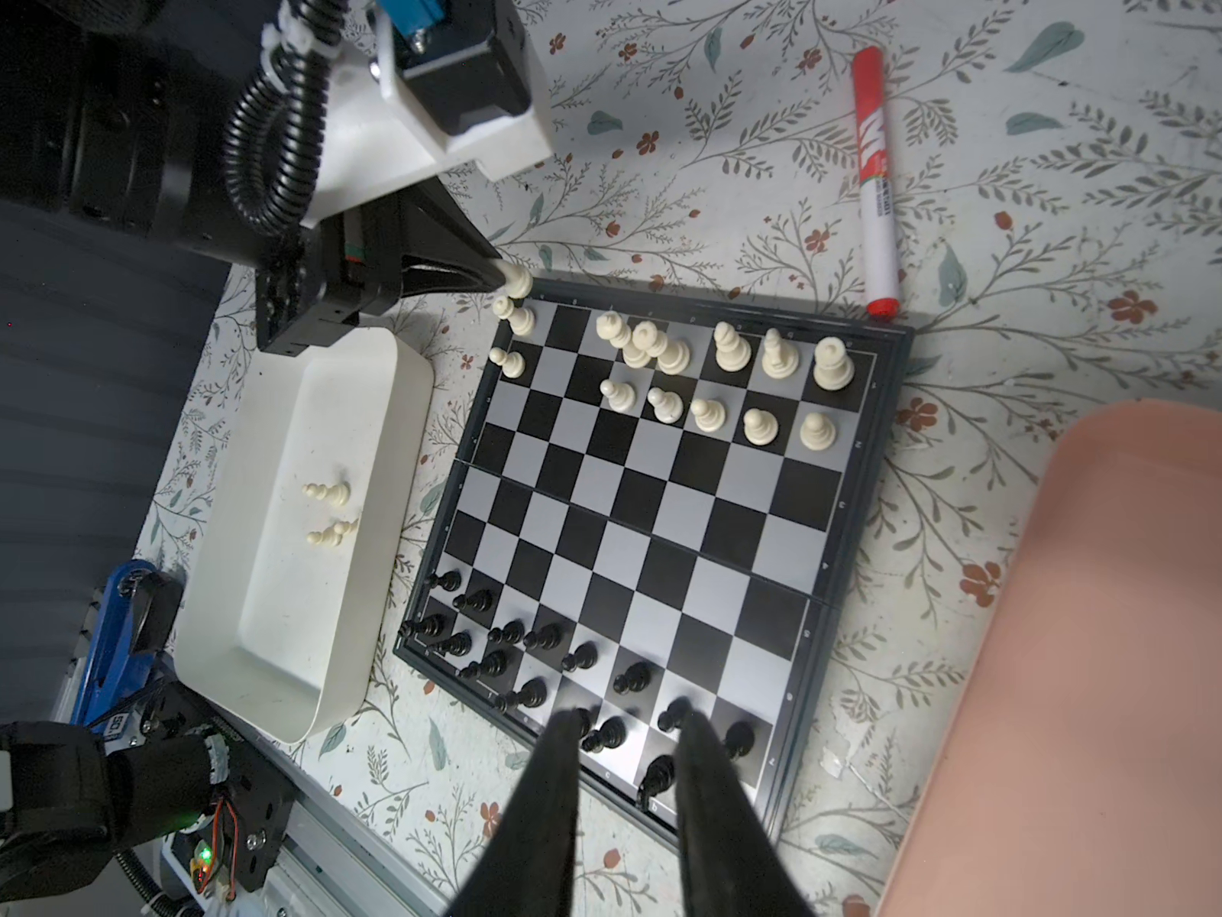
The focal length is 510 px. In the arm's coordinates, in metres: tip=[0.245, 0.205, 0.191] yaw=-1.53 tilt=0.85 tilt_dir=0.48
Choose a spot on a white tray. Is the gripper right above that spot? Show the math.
White tray: pixel (286, 600)
Spot straight below the gripper: (780, 659)
Offset right in the picture ≈ -0.396 m
Offset up in the picture ≈ 0.028 m
Picture right, in the arm's axes = (cos(yaw), sin(yaw)) = (cos(-1.53), sin(-1.53)) = (0.041, -0.999)
Picture up, in the arm's axes = (-sin(yaw), cos(yaw)) = (0.999, 0.041)
Move = offset right × picture right + offset up × picture up = -0.396 × (0.041, -0.999) + 0.028 × (0.999, 0.041) = (0.012, 0.397) m
Target = tip + move = (0.245, 0.205) + (0.012, 0.397) = (0.257, 0.602) m
Distance to move = √(0.012² + 0.397²) = 0.397 m
Lined up (within 0.02 m)? 0.397 ≥ 0.02, so no
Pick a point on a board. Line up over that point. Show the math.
Board: pixel (673, 539)
Spot straight below the gripper: (780, 659)
Offset right in the picture ≈ -0.050 m
Offset up in the picture ≈ 0.053 m
Picture right, in the arm's axes = (cos(yaw), sin(yaw)) = (cos(-1.53), sin(-1.53)) = (0.041, -0.999)
Picture up, in the arm's axes = (-sin(yaw), cos(yaw)) = (0.999, 0.041)
Move = offset right × picture right + offset up × picture up = -0.050 × (0.041, -0.999) + 0.053 × (0.999, 0.041) = (0.051, 0.052) m
Target = tip + move = (0.245, 0.205) + (0.051, 0.052) = (0.296, 0.257) m
Distance to move = √(0.051² + 0.052²) = 0.073 m
Lined up already (within 0.02 m)? 0.073 ≥ 0.02, so no
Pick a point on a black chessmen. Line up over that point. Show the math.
Black chessmen: pixel (581, 660)
Spot straight below the gripper: (780, 659)
Offset right in the picture ≈ -0.099 m
Offset up in the picture ≈ -0.003 m
Picture right, in the arm's axes = (cos(yaw), sin(yaw)) = (cos(-1.53), sin(-1.53)) = (0.041, -0.999)
Picture up, in the arm's axes = (-sin(yaw), cos(yaw)) = (0.999, 0.041)
Move = offset right × picture right + offset up × picture up = -0.099 × (0.041, -0.999) + (-0.003) × (0.999, 0.041) = (-0.007, 0.099) m
Target = tip + move = (0.245, 0.205) + (-0.007, 0.099) = (0.238, 0.304) m
Distance to move = √((-0.007)² + 0.099²) = 0.099 m
Lined up already (within 0.02 m)? 0.099 ≥ 0.02, so no
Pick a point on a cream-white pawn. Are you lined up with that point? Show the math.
Cream-white pawn: pixel (780, 354)
Spot straight below the gripper: (780, 659)
Offset right in the picture ≈ 0.015 m
Offset up in the picture ≈ 0.126 m
Picture right, in the arm's axes = (cos(yaw), sin(yaw)) = (cos(-1.53), sin(-1.53)) = (0.041, -0.999)
Picture up, in the arm's axes = (-sin(yaw), cos(yaw)) = (0.999, 0.041)
Move = offset right × picture right + offset up × picture up = 0.015 × (0.041, -0.999) + 0.126 × (0.999, 0.041) = (0.126, -0.010) m
Target = tip + move = (0.245, 0.205) + (0.126, -0.010) = (0.371, 0.195) m
Distance to move = √(0.126² + (-0.010)²) = 0.126 m
Lined up (within 0.02 m)? 0.126 ≥ 0.02, so no
